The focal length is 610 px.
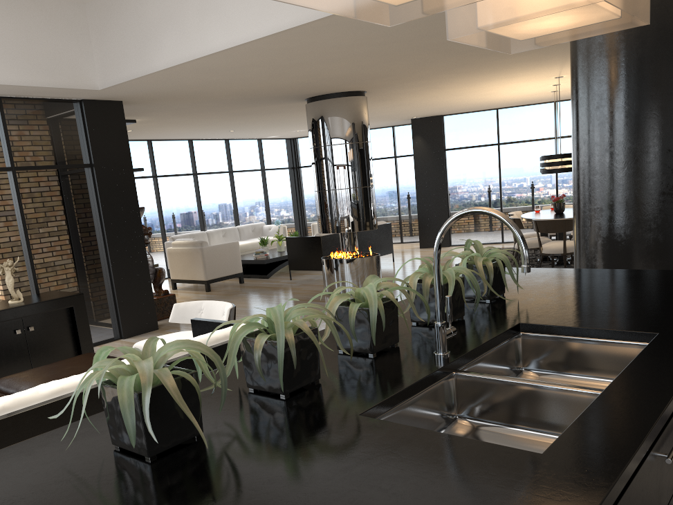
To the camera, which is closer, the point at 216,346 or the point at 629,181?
the point at 216,346

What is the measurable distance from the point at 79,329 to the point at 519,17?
534 cm

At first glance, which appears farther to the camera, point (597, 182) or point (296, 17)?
point (296, 17)

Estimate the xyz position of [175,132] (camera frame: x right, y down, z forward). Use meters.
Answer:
(-2.91, -2.15, 11.31)

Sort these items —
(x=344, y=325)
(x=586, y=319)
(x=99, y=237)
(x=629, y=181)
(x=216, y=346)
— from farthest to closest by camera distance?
(x=99, y=237), (x=629, y=181), (x=216, y=346), (x=586, y=319), (x=344, y=325)

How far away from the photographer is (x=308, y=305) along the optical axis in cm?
158

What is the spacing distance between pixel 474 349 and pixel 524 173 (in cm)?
1152

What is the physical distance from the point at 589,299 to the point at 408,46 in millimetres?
4093

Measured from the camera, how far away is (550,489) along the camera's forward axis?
0.95 meters

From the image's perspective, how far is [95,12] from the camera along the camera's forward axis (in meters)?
6.29

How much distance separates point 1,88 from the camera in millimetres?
5938

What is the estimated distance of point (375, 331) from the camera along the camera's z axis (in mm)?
1721

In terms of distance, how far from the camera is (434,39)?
5.60 m

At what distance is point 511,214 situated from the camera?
10.2 metres

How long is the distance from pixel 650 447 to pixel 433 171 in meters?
12.2

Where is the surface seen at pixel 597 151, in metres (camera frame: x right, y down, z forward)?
(1.56, -0.60, 3.70)

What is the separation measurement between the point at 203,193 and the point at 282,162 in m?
2.57

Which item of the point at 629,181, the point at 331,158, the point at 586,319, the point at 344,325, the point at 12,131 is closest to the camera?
the point at 344,325

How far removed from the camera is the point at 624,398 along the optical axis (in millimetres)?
1289

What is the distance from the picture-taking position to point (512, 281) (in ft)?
9.03

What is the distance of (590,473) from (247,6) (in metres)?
4.72

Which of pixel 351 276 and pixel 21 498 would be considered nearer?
pixel 21 498

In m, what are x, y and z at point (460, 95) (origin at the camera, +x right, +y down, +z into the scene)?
(1.96, -2.47, 9.91)
